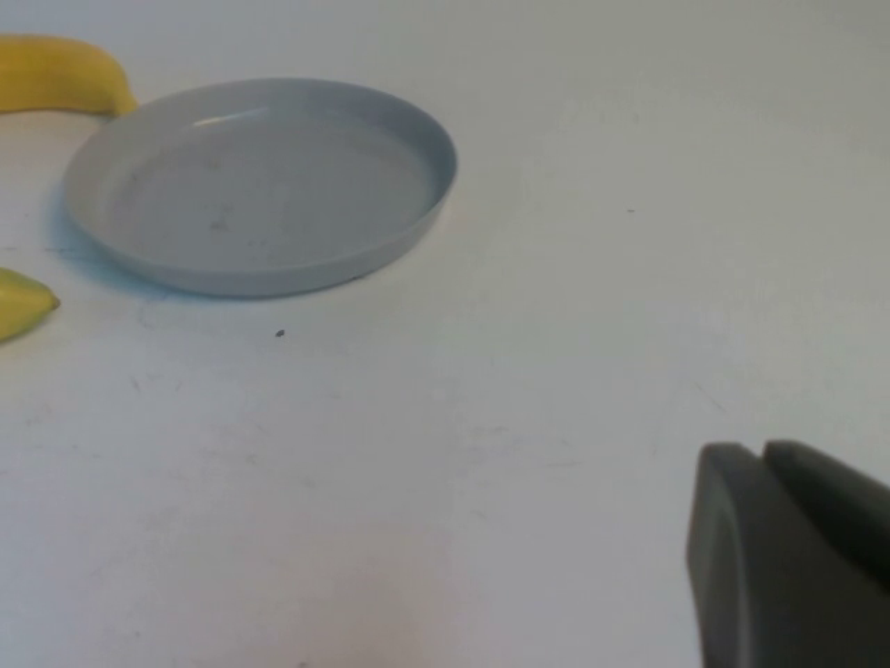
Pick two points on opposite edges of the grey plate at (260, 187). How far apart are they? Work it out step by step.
Actual size ≈ 18.7 cm
Edge pixels: (66, 187), (449, 187)
Size in the image = 449 - 66 = 383 px
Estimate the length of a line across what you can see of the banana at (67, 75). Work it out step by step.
Actual size ≈ 3.9 cm
Edge pixels: (67, 109), (69, 40)
Size in the image = √((69 - 67)² + (109 - 40)²) = 69 px
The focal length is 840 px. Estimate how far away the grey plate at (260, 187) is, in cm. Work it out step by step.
Depth = focal length · actual size / size in the image = 840 · 18.7 / 383 = 41.0 cm
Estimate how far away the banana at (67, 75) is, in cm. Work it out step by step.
Depth = focal length · actual size / size in the image = 840 · 3.9 / 69 = 47.5 cm
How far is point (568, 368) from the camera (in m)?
0.35
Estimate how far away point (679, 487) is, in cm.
30.1
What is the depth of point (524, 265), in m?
0.40
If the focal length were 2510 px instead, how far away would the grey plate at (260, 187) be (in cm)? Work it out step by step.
Depth = focal length · actual size / size in the image = 2510 · 18.7 / 383 = 122.6 cm
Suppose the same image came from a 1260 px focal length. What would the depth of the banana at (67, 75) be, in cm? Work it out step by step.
Depth = focal length · actual size / size in the image = 1260 · 3.9 / 69 = 71.2 cm
